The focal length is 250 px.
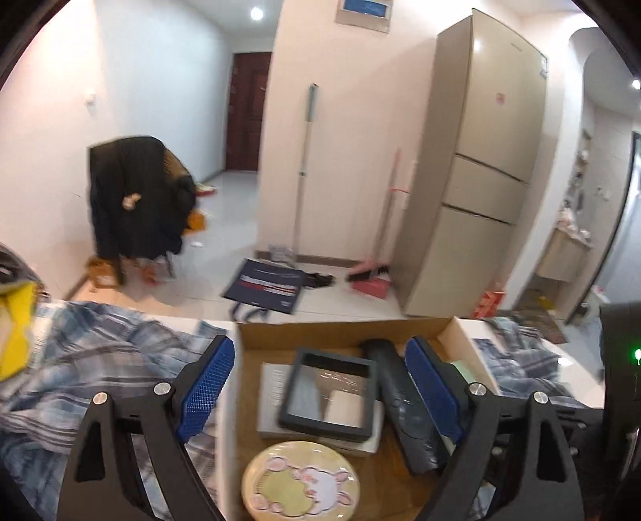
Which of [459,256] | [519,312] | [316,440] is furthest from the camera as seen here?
[519,312]

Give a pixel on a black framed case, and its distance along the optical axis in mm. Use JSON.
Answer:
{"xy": [329, 395], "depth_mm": 183}

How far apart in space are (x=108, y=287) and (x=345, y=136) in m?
1.770

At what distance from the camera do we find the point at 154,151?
2.922ft

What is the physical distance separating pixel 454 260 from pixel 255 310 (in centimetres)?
109.3

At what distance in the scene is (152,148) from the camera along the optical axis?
2.889ft

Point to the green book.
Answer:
(461,367)

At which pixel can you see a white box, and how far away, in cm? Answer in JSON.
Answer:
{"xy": [269, 405], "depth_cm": 16.6}

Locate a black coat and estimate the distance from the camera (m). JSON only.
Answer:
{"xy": [136, 200], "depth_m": 0.908}

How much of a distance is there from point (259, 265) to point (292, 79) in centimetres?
119.8

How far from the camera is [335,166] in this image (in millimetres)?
1358

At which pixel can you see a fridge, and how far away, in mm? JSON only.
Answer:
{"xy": [481, 192], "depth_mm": 945}

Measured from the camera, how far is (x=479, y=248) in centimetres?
111.1

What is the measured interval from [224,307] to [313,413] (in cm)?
121.9

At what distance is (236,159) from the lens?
3686 mm

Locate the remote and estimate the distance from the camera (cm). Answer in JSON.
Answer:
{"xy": [405, 405], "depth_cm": 17.0}

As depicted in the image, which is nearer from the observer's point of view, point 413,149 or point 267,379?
point 267,379

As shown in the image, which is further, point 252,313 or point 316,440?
point 252,313

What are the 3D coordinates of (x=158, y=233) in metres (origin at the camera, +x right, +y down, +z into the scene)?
(-0.812, -0.184, 1.036)

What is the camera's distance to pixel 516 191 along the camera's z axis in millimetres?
916

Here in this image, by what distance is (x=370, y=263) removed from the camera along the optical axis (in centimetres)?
147.2

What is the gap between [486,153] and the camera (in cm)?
83.9

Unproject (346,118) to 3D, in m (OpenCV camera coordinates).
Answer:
(0.151, -0.861, 1.205)
